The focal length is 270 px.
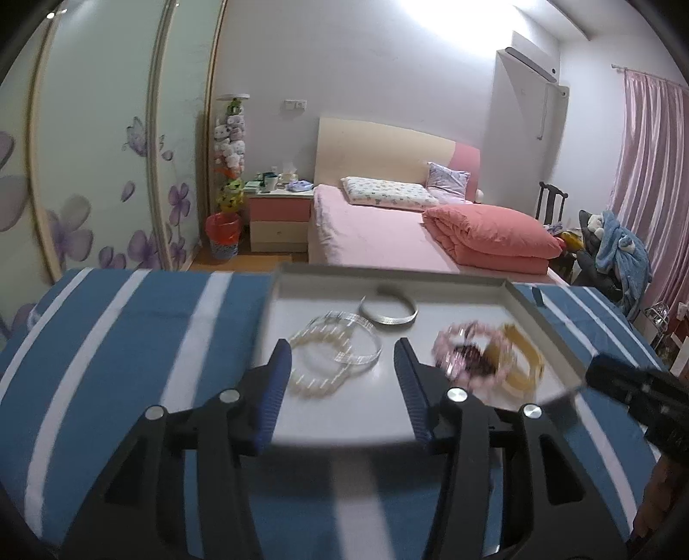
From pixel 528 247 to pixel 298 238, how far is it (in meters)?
1.51

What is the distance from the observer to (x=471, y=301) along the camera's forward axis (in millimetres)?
333

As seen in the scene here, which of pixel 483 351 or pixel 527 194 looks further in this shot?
pixel 527 194

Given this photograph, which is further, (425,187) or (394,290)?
(425,187)

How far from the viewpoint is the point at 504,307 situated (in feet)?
1.09

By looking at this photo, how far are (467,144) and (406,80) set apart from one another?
0.81 m

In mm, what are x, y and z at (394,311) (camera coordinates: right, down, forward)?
(57, 36, 297)

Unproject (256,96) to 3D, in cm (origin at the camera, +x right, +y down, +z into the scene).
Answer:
(-67.1, -140.6, 159.3)

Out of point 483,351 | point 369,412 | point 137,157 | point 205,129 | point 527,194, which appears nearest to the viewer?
point 369,412

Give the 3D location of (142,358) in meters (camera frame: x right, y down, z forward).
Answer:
(-0.187, 0.073, 0.184)

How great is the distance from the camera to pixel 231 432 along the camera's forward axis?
6.1 cm

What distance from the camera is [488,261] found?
1.14 metres

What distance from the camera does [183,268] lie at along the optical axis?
1544mm

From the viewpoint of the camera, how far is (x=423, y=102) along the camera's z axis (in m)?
1.79

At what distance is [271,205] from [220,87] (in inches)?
43.61

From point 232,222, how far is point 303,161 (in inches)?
28.86

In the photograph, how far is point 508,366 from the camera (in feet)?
0.64

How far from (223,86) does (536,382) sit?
2.34m

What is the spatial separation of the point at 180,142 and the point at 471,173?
2.33 meters

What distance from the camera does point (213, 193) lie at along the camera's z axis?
185.6 cm

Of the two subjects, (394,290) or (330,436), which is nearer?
(330,436)

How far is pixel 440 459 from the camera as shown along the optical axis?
151 millimetres

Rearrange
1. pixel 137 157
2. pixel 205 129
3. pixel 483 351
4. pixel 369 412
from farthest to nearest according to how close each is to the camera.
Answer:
1. pixel 205 129
2. pixel 137 157
3. pixel 483 351
4. pixel 369 412
